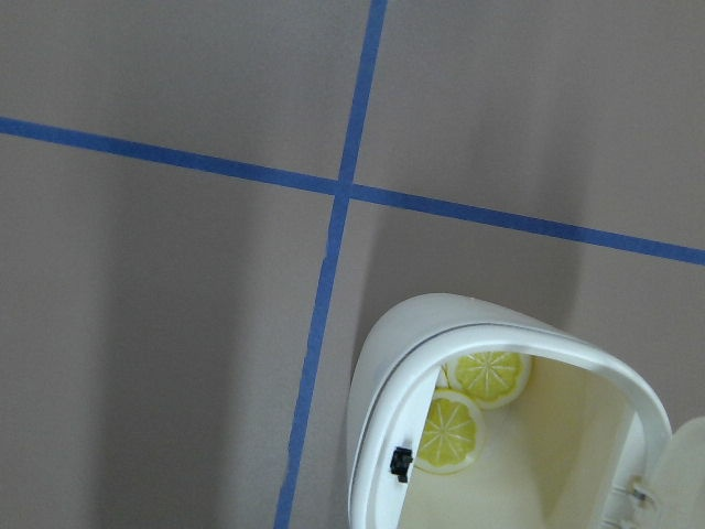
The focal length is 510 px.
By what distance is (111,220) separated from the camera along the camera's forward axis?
327 millimetres

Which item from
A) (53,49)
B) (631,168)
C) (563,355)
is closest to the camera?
(563,355)

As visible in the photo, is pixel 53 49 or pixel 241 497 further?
pixel 241 497

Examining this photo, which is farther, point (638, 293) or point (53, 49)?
point (638, 293)

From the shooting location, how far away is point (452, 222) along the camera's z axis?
1.110 ft

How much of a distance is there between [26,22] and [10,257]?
0.147 m

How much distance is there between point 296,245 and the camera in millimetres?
334

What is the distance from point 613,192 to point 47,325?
0.384 metres

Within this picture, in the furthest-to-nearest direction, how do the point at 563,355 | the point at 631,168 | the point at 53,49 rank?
the point at 631,168, the point at 53,49, the point at 563,355

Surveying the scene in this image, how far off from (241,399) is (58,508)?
14.5cm

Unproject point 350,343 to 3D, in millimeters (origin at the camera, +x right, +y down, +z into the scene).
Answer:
(-2, 54, 343)

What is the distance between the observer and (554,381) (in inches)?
12.86

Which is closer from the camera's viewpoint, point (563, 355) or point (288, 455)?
point (563, 355)

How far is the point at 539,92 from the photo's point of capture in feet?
1.092

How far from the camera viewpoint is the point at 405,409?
0.211 m

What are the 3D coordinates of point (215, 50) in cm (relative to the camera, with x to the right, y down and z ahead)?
(-8.7, -13.4, 32.0)

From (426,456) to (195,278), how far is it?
0.194m

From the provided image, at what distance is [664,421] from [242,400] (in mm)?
244

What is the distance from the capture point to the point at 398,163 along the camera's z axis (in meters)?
0.333

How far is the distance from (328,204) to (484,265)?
0.112 meters

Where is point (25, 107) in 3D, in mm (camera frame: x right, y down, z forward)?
(-205, -97, 318)

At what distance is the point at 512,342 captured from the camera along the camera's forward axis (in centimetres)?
20.7

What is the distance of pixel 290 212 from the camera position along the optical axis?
0.332 meters
